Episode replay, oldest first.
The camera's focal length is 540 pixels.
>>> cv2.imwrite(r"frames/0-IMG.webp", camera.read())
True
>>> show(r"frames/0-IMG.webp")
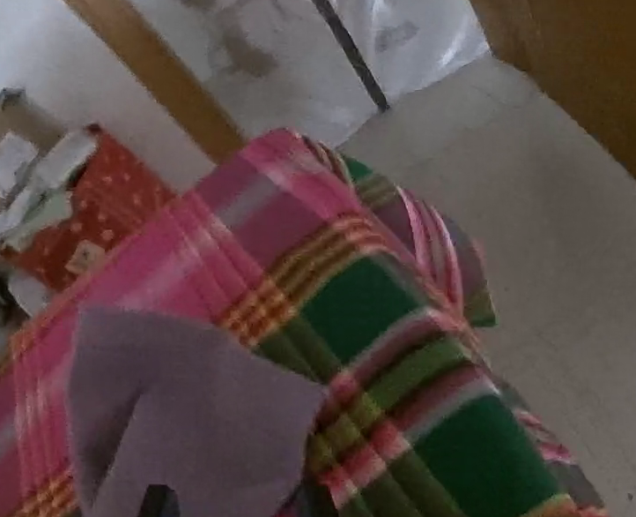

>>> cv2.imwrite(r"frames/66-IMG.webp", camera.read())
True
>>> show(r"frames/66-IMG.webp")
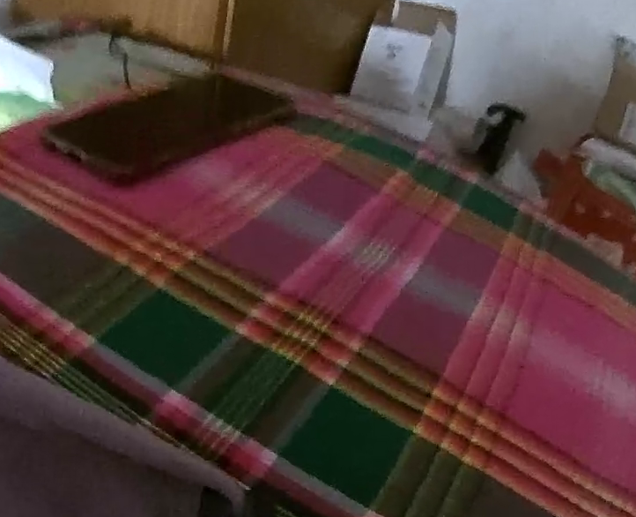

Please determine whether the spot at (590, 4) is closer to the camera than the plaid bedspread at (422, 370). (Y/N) N
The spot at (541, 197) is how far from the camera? Roughly 103.5 centimetres
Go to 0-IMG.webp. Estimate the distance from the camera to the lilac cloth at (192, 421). Roughly 16.3 centimetres
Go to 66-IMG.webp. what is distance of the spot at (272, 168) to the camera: Roughly 31.0 centimetres
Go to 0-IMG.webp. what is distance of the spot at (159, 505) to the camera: Roughly 9.6 centimetres
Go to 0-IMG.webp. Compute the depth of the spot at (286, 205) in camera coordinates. Roughly 24.1 centimetres
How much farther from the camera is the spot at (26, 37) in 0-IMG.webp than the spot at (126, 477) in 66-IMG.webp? 78.0 centimetres
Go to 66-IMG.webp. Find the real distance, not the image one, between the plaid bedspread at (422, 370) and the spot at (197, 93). Roughly 25.1 centimetres
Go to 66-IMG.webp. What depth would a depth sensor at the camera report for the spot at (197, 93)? Roughly 36.2 centimetres
